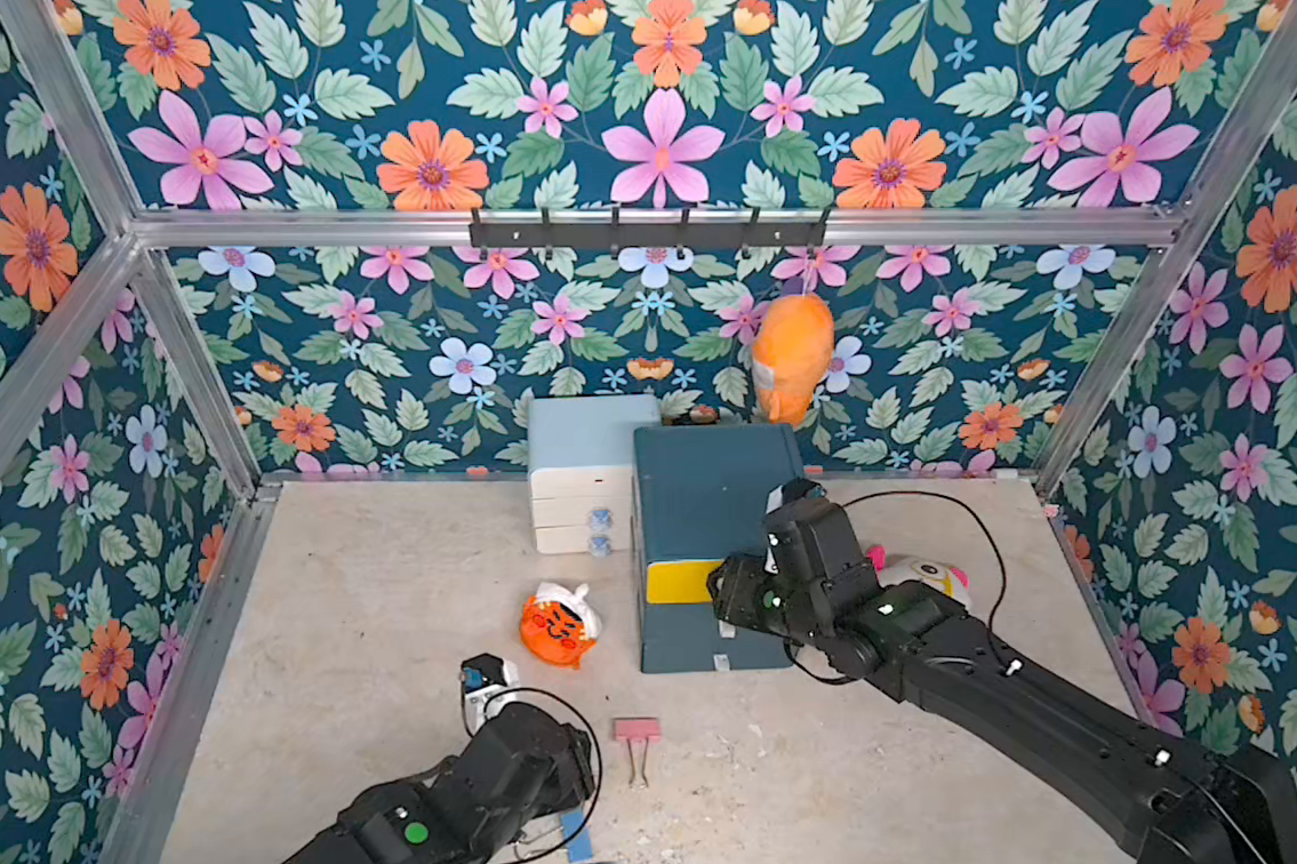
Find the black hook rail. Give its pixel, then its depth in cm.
(543, 236), 93.9 cm
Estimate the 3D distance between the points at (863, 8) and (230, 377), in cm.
87.3
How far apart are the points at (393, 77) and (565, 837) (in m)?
0.800
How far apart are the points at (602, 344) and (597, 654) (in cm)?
40.4
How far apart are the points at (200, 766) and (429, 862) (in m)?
0.531
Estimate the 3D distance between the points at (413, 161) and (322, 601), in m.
0.552
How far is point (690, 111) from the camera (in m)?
0.868
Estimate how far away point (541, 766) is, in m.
0.602
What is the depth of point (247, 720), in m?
0.991
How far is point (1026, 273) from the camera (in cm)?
102.2
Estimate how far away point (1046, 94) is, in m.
0.858
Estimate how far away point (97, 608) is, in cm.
94.3
